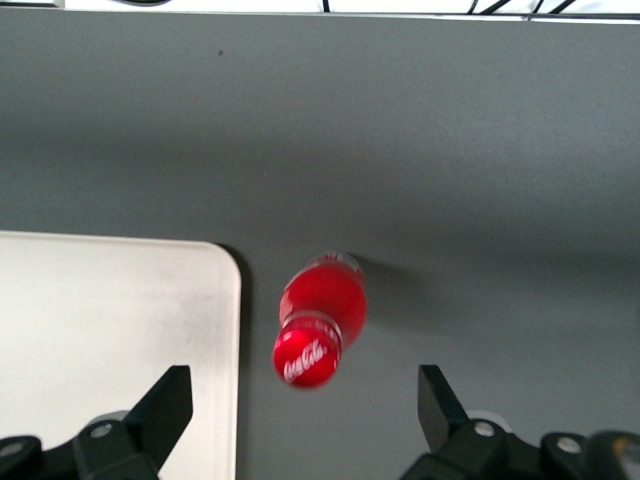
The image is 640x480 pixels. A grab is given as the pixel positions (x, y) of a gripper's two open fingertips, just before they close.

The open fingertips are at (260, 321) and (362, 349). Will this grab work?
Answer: Yes

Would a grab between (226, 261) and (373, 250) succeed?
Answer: No

